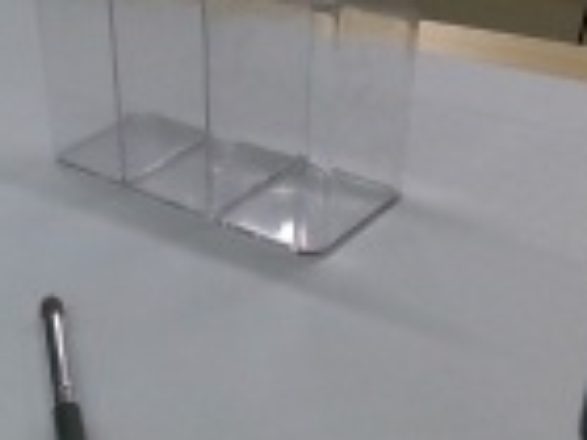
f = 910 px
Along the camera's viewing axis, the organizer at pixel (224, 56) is 0.28 metres out.
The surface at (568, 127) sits 0.39 metres from the camera.
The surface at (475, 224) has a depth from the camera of 0.33 metres.
